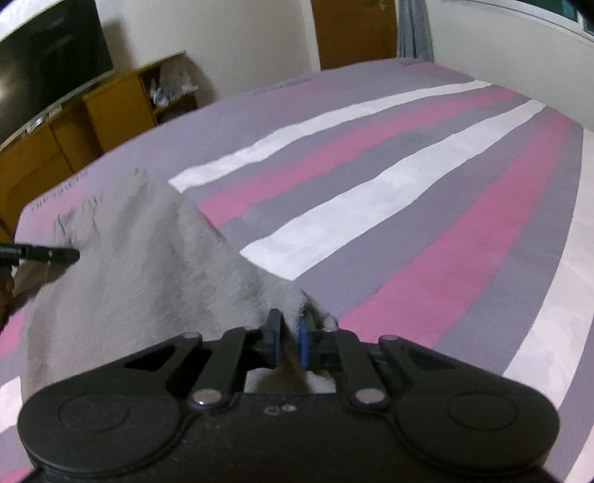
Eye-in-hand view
1. Give me the depth of the wooden door @ (353, 29).
153.0 centimetres
2. What is the distance between the camera and the bedspread @ (408, 207)?
19.1 centimetres
3. Camera distance of the spot at (86, 206)?
27.6 centimetres
4. In this picture, how far from the camera is the spot at (434, 219)?
17.9 centimetres
5. From the camera, how far is the spot at (325, 316)?
13.1 centimetres
6. Now determine: the spot at (257, 93) or the spot at (285, 298), which is farther from the camera?
the spot at (257, 93)
7. How much is the distance from the bedspread @ (408, 207) to the wooden door @ (353, 29)?
215.3 centimetres
